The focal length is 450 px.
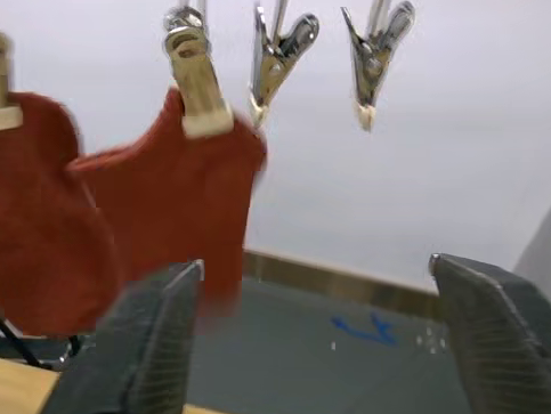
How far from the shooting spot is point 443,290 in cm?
9.7

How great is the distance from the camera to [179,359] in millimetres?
78

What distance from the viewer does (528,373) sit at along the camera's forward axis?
0.214 ft

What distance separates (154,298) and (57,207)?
0.783 feet

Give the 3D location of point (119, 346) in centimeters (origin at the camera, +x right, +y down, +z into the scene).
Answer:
(-2.4, 2.1, 6.6)

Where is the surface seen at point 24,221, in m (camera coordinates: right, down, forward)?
(-0.156, 0.009, 0.275)

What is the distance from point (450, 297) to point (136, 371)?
6.6 centimetres

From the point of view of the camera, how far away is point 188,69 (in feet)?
0.690

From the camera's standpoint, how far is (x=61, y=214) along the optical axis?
288 mm

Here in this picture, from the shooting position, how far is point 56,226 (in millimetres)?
290

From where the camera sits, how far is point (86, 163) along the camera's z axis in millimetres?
247

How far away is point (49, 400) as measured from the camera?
0.060 meters

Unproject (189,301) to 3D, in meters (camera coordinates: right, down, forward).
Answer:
(-0.017, 0.019, 0.089)

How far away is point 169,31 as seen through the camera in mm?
199

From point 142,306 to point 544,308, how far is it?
0.222ft
